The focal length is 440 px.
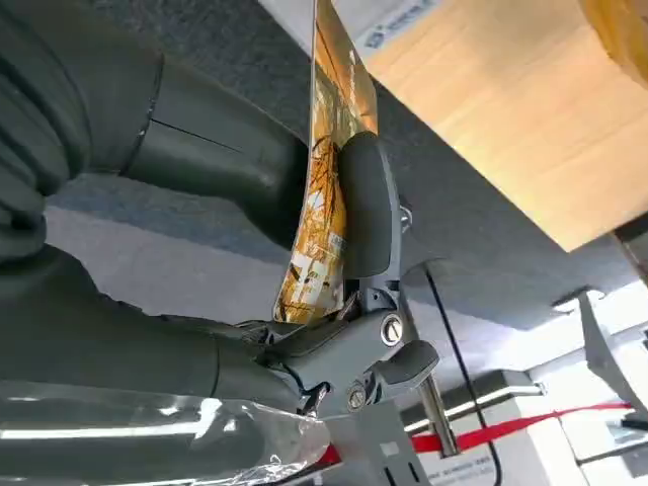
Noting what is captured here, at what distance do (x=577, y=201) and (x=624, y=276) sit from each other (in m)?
3.576

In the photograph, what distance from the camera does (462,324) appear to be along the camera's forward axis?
3.298 meters

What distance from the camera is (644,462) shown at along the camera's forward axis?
453.4cm

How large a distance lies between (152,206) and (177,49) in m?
0.566

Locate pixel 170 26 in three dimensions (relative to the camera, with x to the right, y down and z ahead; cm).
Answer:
(-33.5, -47.4, 97.7)

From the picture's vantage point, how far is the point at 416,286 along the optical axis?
2.483 m

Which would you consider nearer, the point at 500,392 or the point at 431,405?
the point at 431,405

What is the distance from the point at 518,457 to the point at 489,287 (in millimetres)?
3205

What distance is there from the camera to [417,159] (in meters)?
1.527

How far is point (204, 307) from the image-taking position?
2119 millimetres

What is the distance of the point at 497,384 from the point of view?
5.092 m

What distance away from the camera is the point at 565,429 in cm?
535.0

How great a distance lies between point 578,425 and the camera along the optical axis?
5.231m

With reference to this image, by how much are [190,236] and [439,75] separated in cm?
145.8

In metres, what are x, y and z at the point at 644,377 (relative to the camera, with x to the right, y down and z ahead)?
(3.791, 1.590, 4.920)

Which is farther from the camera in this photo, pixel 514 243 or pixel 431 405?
pixel 514 243

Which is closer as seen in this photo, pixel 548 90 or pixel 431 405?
pixel 548 90
